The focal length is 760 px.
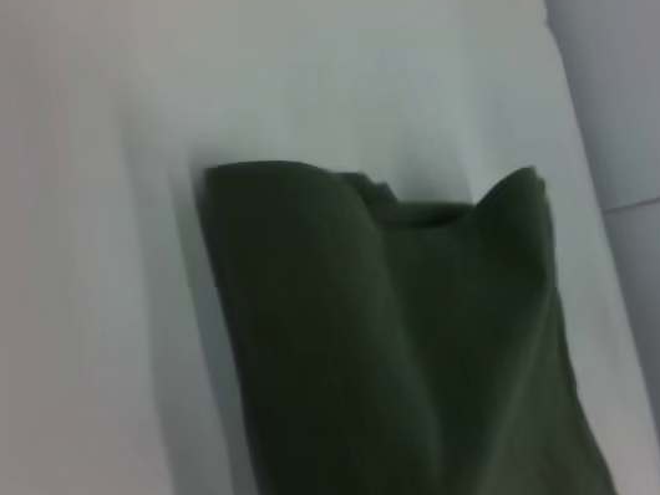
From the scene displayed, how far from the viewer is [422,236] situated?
398 millimetres

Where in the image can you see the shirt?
[416,378]

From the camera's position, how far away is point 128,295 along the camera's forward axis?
0.748 feet

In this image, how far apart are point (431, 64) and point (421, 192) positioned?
107 millimetres

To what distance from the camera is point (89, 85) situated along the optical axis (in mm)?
239

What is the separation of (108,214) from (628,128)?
668mm

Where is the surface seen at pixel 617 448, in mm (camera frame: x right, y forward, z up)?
(231, 620, -163)

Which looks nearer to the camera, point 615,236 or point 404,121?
point 404,121

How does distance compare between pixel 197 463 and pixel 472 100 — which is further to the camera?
pixel 472 100

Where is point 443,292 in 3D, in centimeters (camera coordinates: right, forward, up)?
(5.8, 38.6, -2.3)

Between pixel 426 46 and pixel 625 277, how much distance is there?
41.0 centimetres

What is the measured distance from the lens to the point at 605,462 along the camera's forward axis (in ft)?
1.826

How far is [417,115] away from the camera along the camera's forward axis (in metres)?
0.447

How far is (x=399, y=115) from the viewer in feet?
1.389

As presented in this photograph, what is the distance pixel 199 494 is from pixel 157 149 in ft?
0.372

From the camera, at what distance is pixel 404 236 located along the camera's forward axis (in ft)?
1.272

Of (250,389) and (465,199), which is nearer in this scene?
(250,389)

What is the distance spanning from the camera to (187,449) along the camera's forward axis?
232 mm
